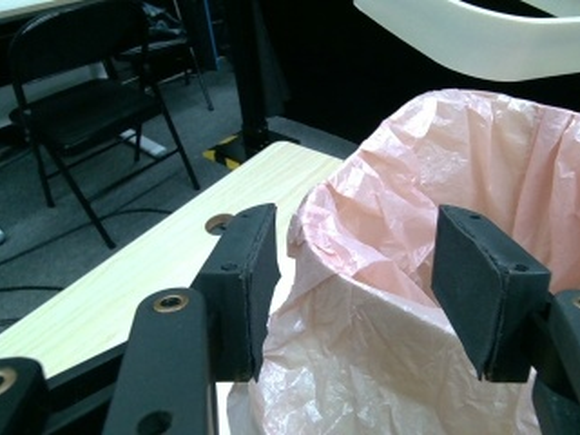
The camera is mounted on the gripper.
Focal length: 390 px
1. Using depth, how far is the surface at (426, 211) from the surface at (405, 164) (m)? A rough figure will do.
0.03 m
2. What is the distance between the camera and the surface at (251, 86) (m)? A rough figure will do.
1.73 m
3. distance the surface at (397, 80) and the surface at (251, 86)
Report lengths in m. A rough figure will do.
0.67 m
